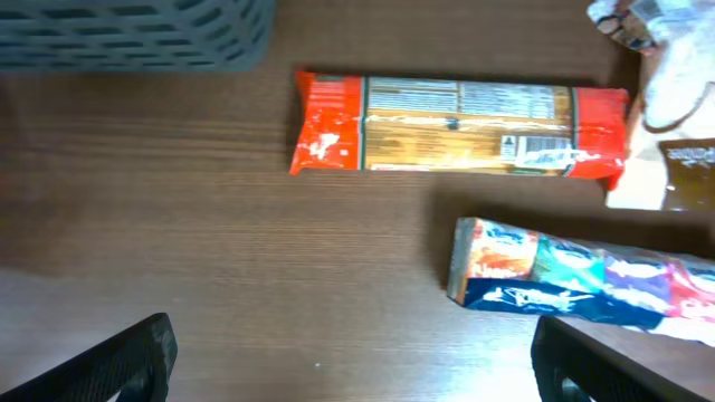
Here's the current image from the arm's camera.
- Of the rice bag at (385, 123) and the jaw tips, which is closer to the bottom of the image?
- the jaw tips
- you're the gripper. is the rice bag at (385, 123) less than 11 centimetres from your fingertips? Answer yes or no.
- no
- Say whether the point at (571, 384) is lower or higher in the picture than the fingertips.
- lower
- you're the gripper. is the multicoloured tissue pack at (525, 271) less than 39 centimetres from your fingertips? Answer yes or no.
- yes
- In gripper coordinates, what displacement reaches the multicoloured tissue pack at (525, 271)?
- right 13.1 centimetres; down 9.4 centimetres; forward 15.9 centimetres
